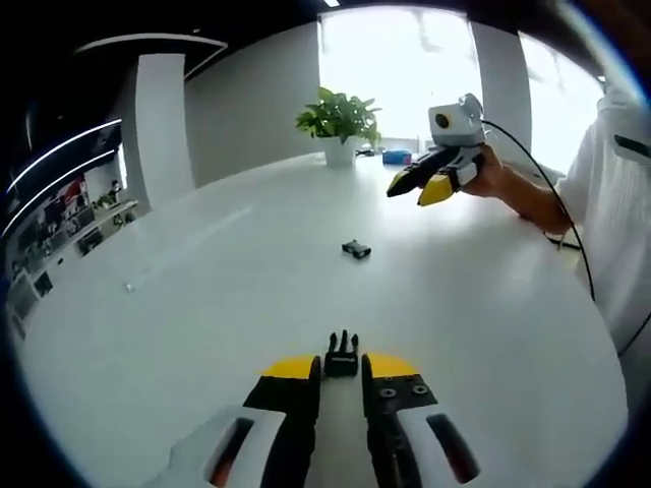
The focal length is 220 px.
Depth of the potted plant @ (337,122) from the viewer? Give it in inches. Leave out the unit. 28.9
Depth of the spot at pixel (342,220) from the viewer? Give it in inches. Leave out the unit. 12.8
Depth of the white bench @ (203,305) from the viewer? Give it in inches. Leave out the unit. 6.9
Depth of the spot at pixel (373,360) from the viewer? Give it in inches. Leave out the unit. 3.9
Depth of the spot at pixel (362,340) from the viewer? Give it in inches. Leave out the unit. 5.6
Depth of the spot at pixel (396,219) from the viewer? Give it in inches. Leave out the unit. 12.5
